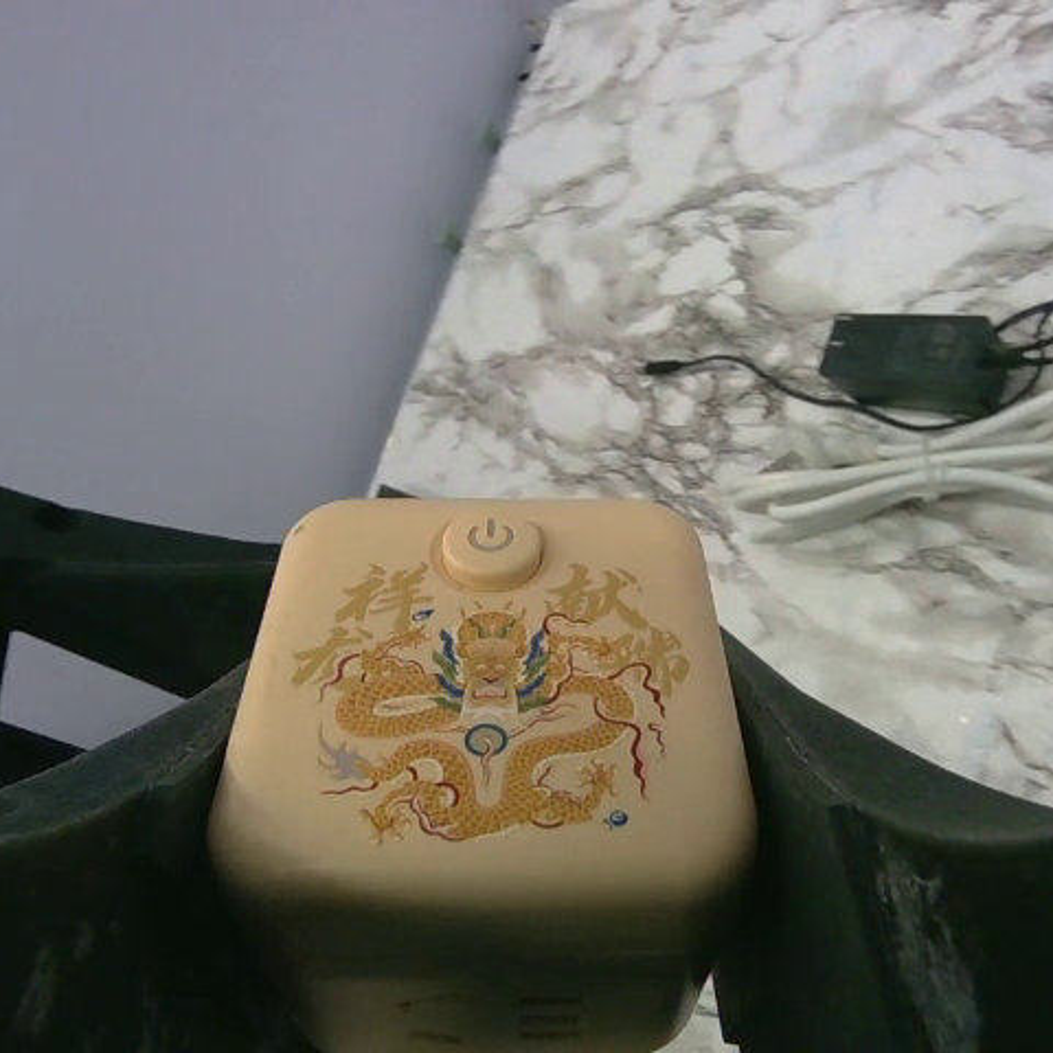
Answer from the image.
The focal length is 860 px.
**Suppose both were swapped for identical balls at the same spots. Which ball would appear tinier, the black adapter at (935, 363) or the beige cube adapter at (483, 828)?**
The black adapter.

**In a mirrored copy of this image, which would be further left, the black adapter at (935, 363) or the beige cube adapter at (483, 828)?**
The black adapter.

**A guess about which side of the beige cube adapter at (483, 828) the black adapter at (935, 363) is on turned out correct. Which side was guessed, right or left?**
Right.

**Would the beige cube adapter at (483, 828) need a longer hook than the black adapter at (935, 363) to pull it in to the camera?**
No.

